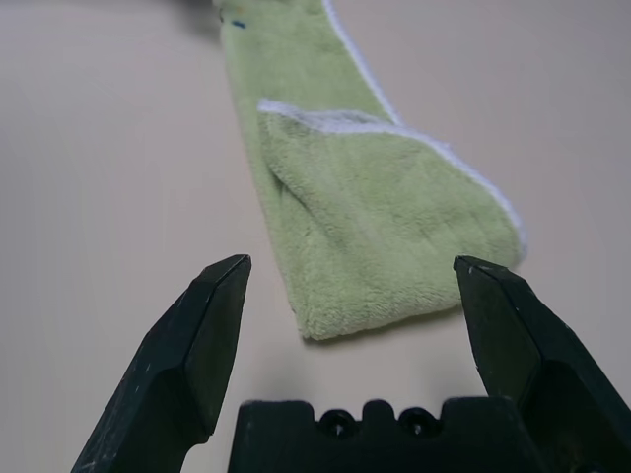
Looking through the camera, point column 139, row 153 is about 256 mm away.
The z-distance from the camera to point column 352, row 199 is 216 mm.
Comparing point column 298, row 294 and point column 602, row 35, the smaller distance from the camera belongs to point column 298, row 294.
Looking through the camera, point column 588, row 98 is about 338 mm away.
From the camera's viewpoint, the closer of point column 493, row 124 and point column 160, row 290 is point column 160, row 290.
A straight line from point column 588, row 98 to point column 602, row 35 would be 129 mm long.
